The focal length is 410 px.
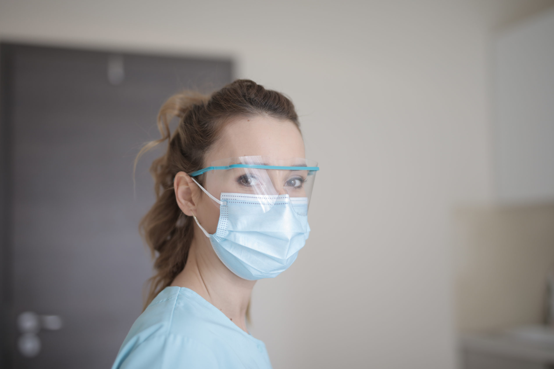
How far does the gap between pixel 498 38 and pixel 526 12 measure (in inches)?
14.5

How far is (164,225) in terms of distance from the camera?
128 centimetres

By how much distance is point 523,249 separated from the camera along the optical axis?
260 cm

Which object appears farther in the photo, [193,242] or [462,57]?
[462,57]

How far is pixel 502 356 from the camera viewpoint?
7.21 ft

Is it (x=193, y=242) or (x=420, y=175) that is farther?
(x=420, y=175)

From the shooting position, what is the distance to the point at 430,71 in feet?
8.20

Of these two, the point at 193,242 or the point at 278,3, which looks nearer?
the point at 193,242

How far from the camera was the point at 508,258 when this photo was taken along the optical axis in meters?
2.57

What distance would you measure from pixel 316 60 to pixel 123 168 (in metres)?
1.19

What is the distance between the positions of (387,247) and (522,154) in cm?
97

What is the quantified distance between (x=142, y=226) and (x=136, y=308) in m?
0.48

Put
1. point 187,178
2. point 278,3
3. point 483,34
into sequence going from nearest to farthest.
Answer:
point 187,178 < point 278,3 < point 483,34

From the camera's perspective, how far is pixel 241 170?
102 centimetres

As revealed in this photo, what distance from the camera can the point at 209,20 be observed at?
213 cm

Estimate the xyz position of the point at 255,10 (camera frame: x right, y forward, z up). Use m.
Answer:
(-0.12, 2.19, 0.94)

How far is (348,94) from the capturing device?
2317 millimetres

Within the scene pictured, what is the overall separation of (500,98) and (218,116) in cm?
212

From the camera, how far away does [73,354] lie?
187 cm

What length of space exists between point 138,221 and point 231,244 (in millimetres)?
1145

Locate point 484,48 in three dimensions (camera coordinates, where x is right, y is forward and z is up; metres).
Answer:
(1.35, 2.65, 0.89)

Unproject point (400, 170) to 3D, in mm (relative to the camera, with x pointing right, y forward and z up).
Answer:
(722, 2385, 80)

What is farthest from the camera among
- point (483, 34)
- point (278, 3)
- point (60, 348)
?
point (483, 34)
